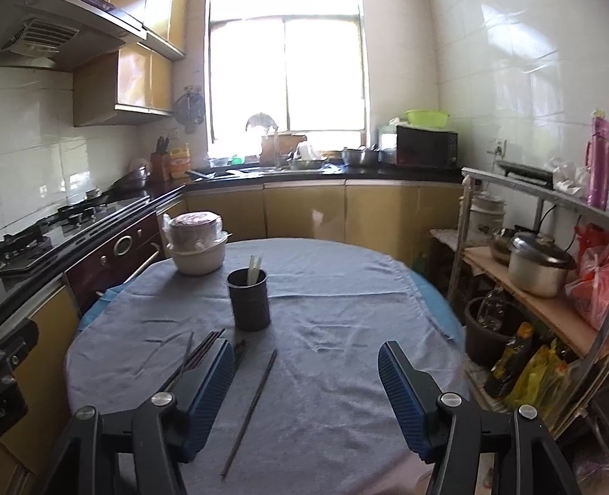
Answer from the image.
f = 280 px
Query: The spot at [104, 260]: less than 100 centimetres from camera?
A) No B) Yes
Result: B) Yes
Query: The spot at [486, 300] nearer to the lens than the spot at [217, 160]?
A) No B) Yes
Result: B) Yes
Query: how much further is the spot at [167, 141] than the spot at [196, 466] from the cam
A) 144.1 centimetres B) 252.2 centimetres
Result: A) 144.1 centimetres
